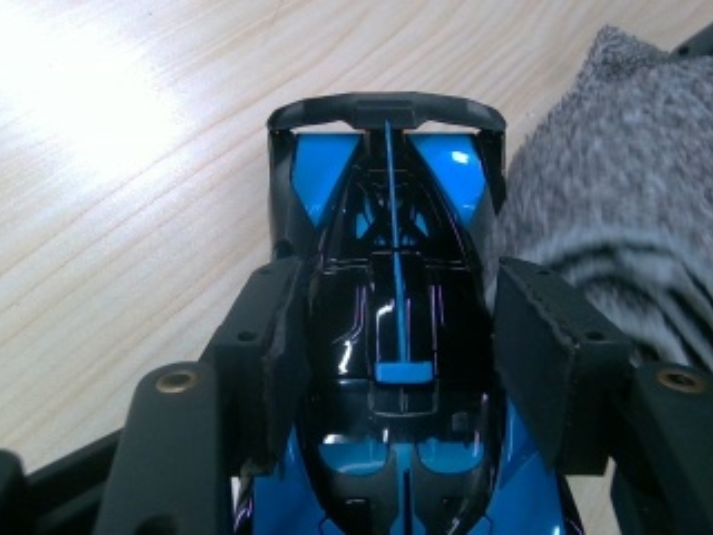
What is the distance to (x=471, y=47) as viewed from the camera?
0.217 metres

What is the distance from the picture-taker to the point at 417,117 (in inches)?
5.18

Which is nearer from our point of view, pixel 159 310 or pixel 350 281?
pixel 350 281

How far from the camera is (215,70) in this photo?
7.98 inches

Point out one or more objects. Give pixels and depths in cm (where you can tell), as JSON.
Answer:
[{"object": "grey folds", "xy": [665, 224]}, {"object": "toy car", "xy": [395, 293], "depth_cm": 9.2}]

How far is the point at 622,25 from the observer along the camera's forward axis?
0.759ft

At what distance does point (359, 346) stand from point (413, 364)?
10 mm

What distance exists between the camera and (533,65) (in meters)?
0.211

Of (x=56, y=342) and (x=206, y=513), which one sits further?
(x=56, y=342)

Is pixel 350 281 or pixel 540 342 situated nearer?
pixel 540 342

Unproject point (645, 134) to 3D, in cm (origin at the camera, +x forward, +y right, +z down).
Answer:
(12.6, 7.5, -3.5)

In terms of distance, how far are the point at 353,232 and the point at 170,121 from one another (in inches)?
4.66

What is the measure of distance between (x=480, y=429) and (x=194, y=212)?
4.58 inches

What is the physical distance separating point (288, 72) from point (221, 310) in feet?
0.374

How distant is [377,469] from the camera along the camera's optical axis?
0.083 metres

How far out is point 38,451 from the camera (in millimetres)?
119

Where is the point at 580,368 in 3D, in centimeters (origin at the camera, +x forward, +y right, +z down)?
(6.6, 3.1, 1.4)

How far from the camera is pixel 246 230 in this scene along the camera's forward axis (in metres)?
0.157
